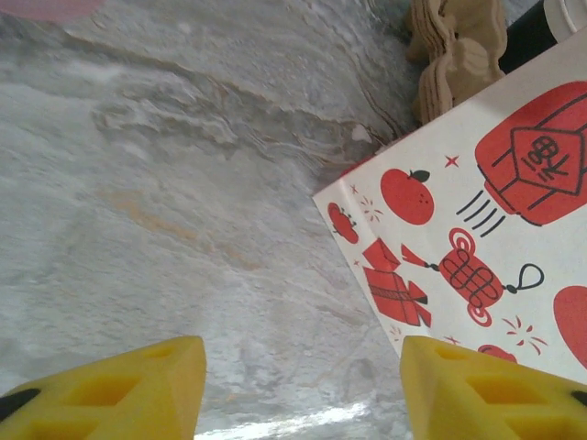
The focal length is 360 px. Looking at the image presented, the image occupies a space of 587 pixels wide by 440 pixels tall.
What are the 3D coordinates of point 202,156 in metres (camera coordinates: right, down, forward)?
(-0.075, -0.050, 0.280)

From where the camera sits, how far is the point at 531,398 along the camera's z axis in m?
0.064

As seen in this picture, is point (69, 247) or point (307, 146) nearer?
point (69, 247)

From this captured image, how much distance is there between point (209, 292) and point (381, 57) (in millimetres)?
294

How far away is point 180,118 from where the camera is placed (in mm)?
279

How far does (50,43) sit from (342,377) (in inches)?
13.09

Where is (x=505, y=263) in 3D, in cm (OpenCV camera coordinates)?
(10.3, 2.1, 17.7)

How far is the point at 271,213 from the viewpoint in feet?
0.966

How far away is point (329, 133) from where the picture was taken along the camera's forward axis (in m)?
0.332

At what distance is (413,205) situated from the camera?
213 mm

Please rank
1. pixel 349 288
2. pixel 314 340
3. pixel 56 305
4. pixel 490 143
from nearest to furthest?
pixel 490 143 < pixel 56 305 < pixel 314 340 < pixel 349 288

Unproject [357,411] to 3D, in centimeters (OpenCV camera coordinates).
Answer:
(4.8, 15.5, 29.1)

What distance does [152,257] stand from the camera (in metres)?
0.253

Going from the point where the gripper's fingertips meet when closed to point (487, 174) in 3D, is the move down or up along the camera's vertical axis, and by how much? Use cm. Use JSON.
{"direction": "up", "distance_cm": 5.6}

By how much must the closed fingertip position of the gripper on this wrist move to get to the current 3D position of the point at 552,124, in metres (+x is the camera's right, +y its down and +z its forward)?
(0.093, -0.071, 0.038)

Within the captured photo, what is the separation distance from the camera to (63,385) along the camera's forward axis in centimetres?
6.5

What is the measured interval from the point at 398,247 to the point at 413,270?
1.9 centimetres

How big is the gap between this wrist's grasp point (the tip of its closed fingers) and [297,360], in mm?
201

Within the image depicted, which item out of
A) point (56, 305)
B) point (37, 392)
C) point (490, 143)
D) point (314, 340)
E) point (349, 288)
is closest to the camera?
point (37, 392)

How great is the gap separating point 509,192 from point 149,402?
0.159 meters

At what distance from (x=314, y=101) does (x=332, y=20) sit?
9.7cm

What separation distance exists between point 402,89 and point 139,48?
255 mm

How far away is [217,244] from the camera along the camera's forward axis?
0.273m

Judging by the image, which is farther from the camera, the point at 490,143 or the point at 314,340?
the point at 314,340

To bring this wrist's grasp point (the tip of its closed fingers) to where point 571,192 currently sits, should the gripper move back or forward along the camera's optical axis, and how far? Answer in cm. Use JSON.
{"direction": "forward", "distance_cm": 4.3}

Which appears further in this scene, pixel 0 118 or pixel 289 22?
pixel 289 22

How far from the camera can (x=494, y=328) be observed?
0.204 meters
